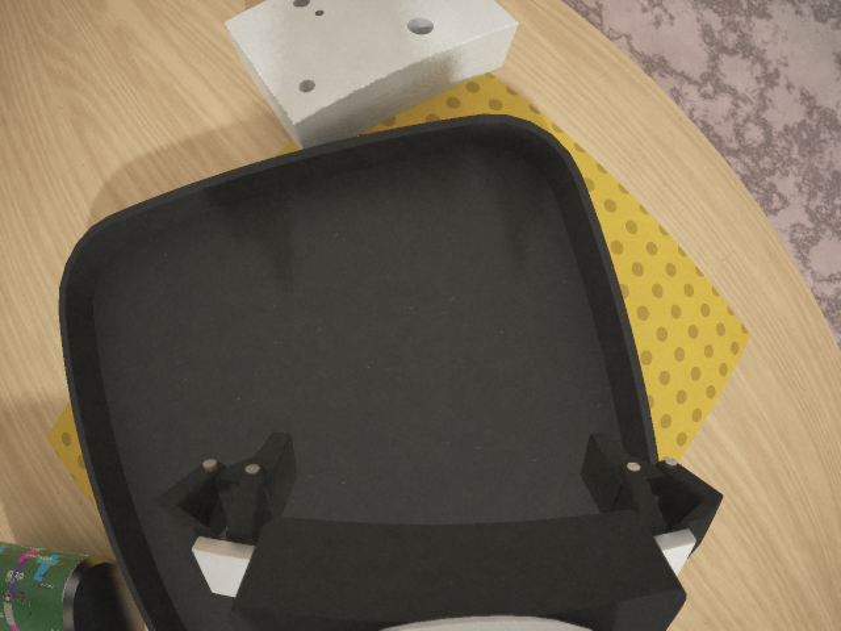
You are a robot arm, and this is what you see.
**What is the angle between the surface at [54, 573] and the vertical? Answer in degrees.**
25°

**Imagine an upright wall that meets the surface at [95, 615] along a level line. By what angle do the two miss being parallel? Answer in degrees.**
0°

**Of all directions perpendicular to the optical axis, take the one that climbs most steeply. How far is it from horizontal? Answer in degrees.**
8°

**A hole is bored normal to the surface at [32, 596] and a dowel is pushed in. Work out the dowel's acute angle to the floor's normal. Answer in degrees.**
38°

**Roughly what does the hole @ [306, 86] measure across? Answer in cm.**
0.8 centimetres

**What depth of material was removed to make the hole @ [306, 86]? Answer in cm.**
0.7 centimetres

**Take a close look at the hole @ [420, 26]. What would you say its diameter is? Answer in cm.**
1.4 centimetres

